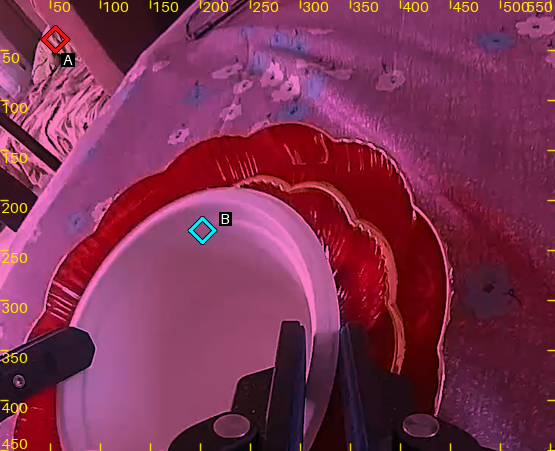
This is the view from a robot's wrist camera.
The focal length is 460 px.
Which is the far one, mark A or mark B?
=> mark A
